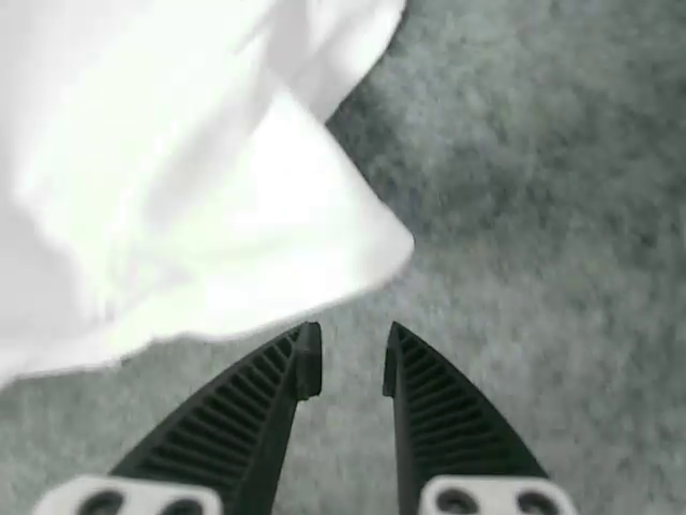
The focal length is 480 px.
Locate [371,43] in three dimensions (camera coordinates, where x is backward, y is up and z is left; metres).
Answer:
(-0.142, 0.063, -0.005)

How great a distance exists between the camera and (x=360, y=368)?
18.5 cm

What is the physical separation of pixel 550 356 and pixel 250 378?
0.123m

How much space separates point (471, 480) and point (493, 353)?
0.112 metres

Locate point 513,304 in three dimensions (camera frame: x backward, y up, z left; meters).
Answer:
(-0.175, -0.017, -0.058)

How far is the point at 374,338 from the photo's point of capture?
18.0 centimetres

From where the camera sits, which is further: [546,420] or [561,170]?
[546,420]

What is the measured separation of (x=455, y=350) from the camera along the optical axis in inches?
7.15

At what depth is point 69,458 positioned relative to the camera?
7.96 inches

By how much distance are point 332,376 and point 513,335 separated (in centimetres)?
7.0

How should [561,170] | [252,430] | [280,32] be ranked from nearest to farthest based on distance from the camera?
[252,430] < [280,32] < [561,170]

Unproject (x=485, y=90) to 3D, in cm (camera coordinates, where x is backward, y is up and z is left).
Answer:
(-14.9, 5.1, -4.0)

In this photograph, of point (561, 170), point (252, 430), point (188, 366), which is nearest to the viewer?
point (252, 430)

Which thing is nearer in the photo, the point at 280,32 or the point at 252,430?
the point at 252,430

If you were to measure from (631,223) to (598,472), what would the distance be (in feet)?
0.359

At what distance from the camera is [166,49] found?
138mm

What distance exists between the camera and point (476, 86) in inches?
5.83

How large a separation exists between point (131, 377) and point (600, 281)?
17.7 cm

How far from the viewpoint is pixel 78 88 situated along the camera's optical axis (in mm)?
142

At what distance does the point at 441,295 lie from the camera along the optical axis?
17.4 cm

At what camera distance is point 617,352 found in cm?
18.2

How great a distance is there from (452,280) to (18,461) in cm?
19.6

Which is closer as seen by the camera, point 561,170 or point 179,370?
point 561,170
